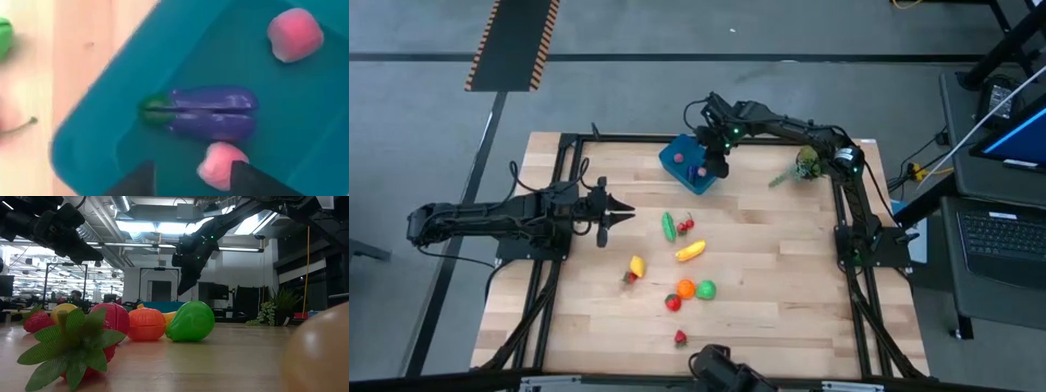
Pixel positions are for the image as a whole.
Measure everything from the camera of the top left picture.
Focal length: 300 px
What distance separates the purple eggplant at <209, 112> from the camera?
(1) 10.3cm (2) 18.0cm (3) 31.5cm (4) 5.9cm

(2)

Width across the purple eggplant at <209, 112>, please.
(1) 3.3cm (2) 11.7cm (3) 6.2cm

(1)

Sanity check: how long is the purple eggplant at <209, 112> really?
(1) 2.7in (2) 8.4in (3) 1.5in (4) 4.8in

(1)

